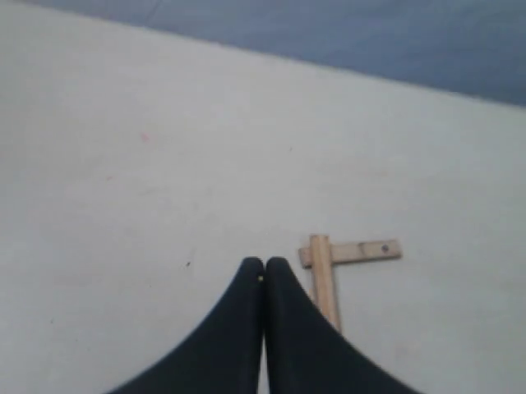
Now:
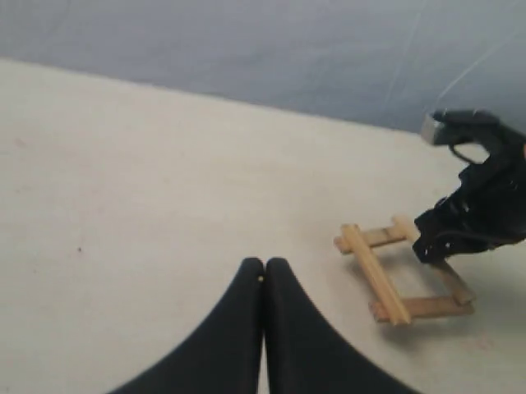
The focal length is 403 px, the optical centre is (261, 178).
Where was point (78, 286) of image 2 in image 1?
[186, 306]
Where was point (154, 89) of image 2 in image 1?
[267, 74]
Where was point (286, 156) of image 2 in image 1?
[399, 158]
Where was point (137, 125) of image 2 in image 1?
[248, 122]
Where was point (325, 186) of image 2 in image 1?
[439, 200]
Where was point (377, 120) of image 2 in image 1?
[520, 95]
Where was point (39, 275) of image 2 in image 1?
[155, 292]
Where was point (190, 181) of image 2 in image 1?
[293, 191]
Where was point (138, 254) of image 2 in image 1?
hidden
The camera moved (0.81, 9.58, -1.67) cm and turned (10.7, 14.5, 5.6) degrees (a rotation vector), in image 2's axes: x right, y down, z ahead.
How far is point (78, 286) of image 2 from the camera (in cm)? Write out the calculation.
Same point in image 1: (186, 306)
Lens distortion: small
Without the rotation = (186, 306) rotated by (-10.7, -14.5, -5.6) degrees = (80, 425)
Disparity in y = 425 - 286 = 139 px
Pixels from centre = 425 - 178 = 247 px
Depth = (focal length · move down - pixels from centre · move ahead) / disparity = (403 · 9.58 - 247 · (-1.67)) / 139 = (3860.74 - (-412.49)) / 139 = 4273.23 / 139 = 30.7 cm
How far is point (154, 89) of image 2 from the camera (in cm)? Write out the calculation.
Same point in image 1: (267, 74)
Lens distortion: small
Without the rotation = (267, 74) rotated by (-10.7, -14.5, -5.6) degrees = (158, 155)
Disparity in y = 155 - 89 = 66 px
Pixels from centre = 155 - 178 = -23 px
Depth = (focal length · move down - pixels from centre · move ahead) / disparity = (403 · 9.58 - (-23) · (-1.67)) / 66 = (3860.74 - 38.41) / 66 = 3822.33 / 66 = 57.9 cm
